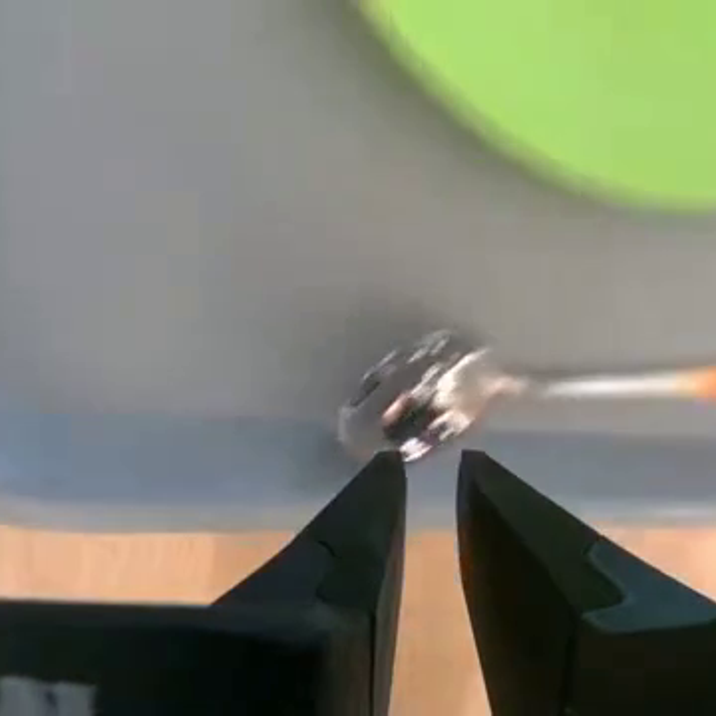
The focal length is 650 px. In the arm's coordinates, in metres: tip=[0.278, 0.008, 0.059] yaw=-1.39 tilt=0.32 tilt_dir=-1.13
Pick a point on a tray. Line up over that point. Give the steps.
Tray: pixel (104, 215)
Going straight down, the gripper lands at: (327, 374)
Error right in the image ≈ -0.050 m
Error up in the image ≈ 0.042 m
Image right, in the arm's axes = (cos(yaw), sin(yaw)) = (cos(-1.39), sin(-1.39)) = (0.180, -0.984)
Image up, in the arm's axes = (-sin(yaw), cos(yaw)) = (0.984, 0.180)
Move = error right × image right + error up × image up = -0.050 × (0.180, -0.984) + 0.042 × (0.984, 0.180) = (0.032, 0.057) m
Goal = tip + move = (0.278, 0.008) + (0.032, 0.057) = (0.310, 0.065) m
Length of the move = √(0.032² + 0.057²) = 0.065 m
Lined up before the move (within 0.02 m)? 0.065 ≥ 0.02, so no
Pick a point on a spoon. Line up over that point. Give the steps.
Spoon: pixel (434, 384)
Going straight down, the gripper lands at: (327, 374)
Error right in the image ≈ 0.028 m
Error up in the image ≈ -0.003 m
Image right, in the arm's axes = (cos(yaw), sin(yaw)) = (cos(-1.39), sin(-1.39)) = (0.180, -0.984)
Image up, in the arm's axes = (-sin(yaw), cos(yaw)) = (0.984, 0.180)
Move = error right × image right + error up × image up = 0.028 × (0.180, -0.984) + (-0.003) × (0.984, 0.180) = (0.002, -0.028) m
Goal = tip + move = (0.278, 0.008) + (0.002, -0.028) = (0.280, -0.020) m
Length of the move = √(0.002² + (-0.028)²) = 0.028 m
Lined up before the move (within 0.02 m)? 0.028 ≥ 0.02, so no
